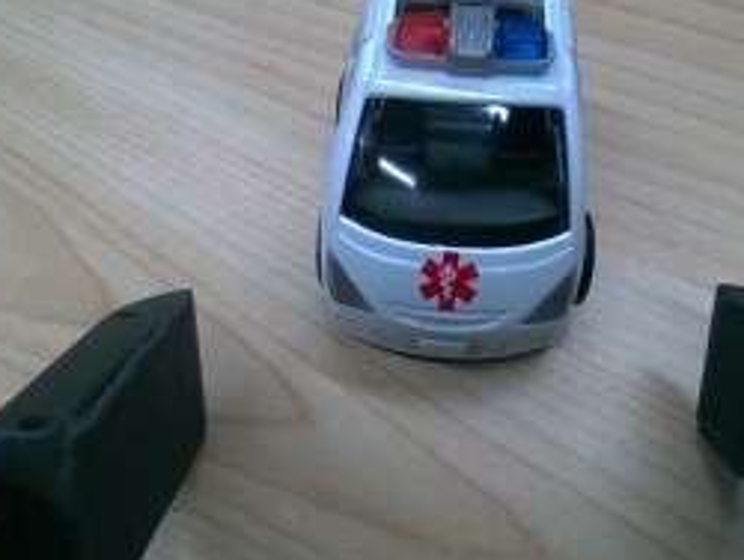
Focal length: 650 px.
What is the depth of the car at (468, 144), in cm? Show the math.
Physical span ≈ 3.4 cm
Opposite edges: (334, 144), (581, 144)
Span in the image = 581 − 334 = 247 px
Depth = focal length × physical span / span in the image = 650 × 3.4 / 247 = 8.9 cm
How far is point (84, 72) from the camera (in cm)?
14.1
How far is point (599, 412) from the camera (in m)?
0.10
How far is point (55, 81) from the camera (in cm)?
14.0
